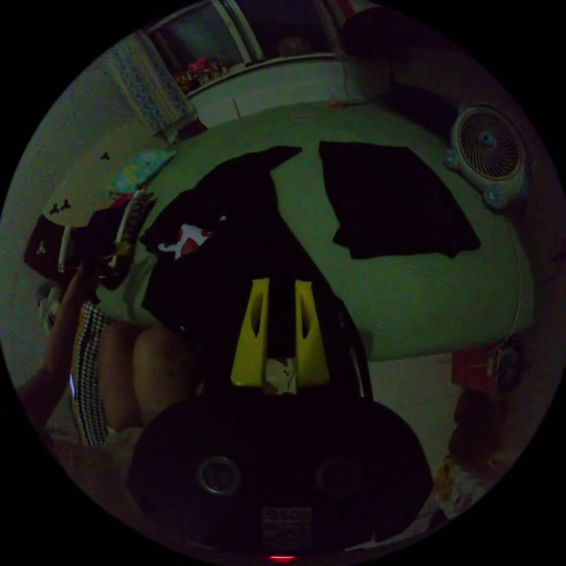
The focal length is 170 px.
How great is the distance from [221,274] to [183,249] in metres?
0.188

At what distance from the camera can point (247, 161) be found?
0.504 metres

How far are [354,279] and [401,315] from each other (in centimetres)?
11.3

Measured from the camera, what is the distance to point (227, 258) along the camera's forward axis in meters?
0.366

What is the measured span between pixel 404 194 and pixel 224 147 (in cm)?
97.2

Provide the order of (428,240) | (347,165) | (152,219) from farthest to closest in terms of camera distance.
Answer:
(152,219) → (347,165) → (428,240)

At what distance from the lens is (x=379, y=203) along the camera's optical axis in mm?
306

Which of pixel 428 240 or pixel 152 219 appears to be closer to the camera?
pixel 428 240

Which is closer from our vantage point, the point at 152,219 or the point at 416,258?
the point at 416,258

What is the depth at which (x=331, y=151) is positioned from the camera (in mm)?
398

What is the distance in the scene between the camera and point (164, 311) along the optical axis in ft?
1.223

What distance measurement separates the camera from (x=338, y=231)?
0.319 m

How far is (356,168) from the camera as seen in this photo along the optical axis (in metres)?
0.355

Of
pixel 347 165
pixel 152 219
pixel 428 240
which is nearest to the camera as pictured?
pixel 428 240

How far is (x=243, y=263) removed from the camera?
1.140 ft

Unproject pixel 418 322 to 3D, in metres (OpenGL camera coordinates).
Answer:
(0.251, -0.062, -0.248)

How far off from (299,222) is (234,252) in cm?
16.2

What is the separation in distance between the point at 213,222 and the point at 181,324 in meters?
0.293

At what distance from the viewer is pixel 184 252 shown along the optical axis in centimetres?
42.2

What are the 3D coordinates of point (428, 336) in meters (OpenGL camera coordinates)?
(0.275, -0.092, -0.238)

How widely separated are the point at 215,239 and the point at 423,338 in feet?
1.733

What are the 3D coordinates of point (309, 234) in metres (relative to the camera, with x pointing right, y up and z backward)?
(0.051, 0.115, -0.336)

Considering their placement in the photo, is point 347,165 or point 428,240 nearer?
point 428,240
